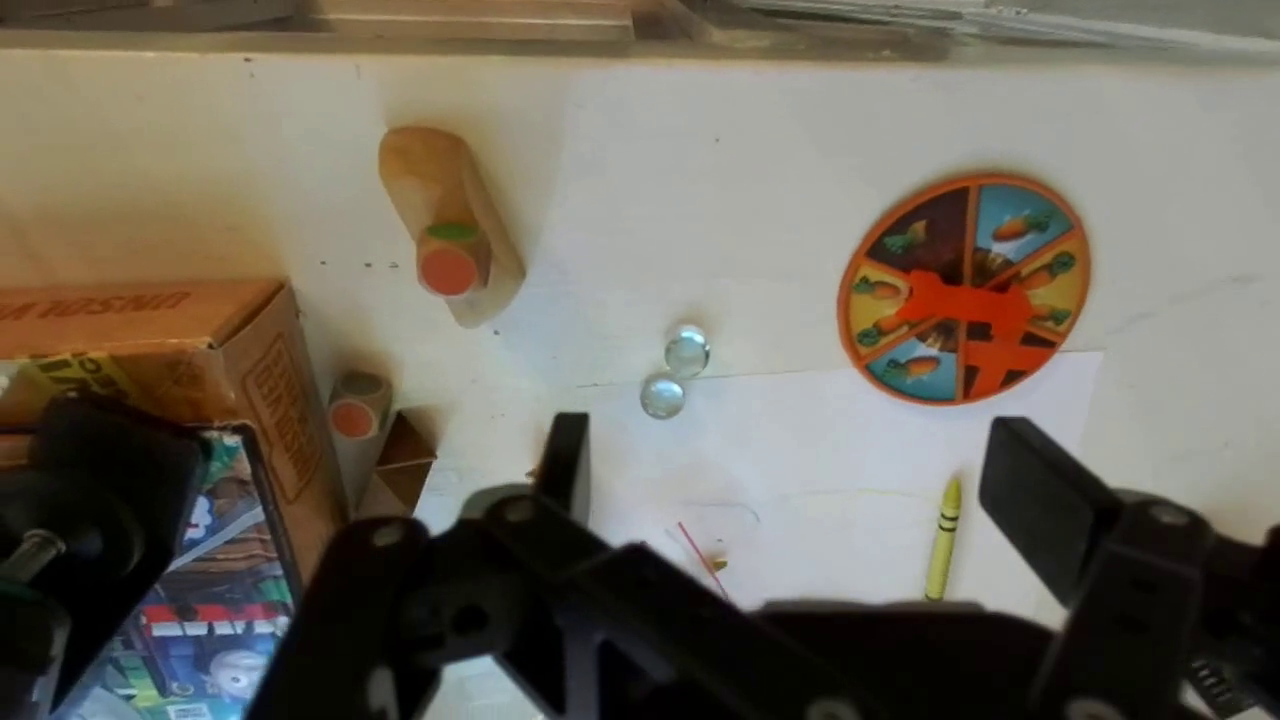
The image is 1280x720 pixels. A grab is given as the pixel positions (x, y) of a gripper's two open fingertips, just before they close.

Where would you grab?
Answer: [[399, 253], [523, 207]]

